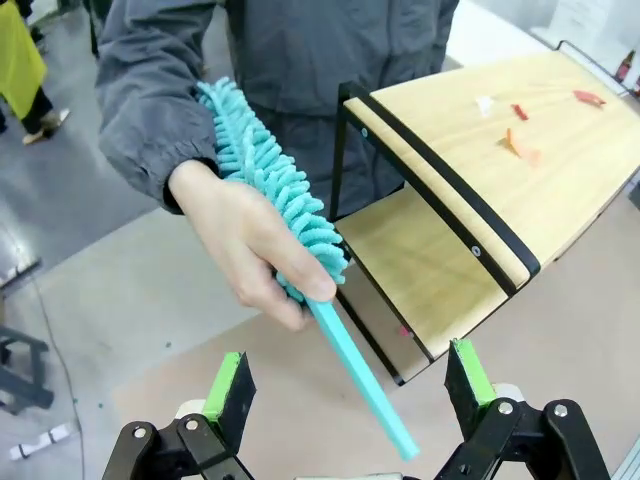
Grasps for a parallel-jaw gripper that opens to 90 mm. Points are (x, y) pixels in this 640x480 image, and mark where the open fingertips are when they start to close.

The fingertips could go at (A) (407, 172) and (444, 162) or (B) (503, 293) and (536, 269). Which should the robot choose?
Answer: A

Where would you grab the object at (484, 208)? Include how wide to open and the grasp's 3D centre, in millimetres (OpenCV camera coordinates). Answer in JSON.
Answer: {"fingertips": [[414, 188], [464, 176]], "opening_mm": 42, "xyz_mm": [80, -44, 239]}

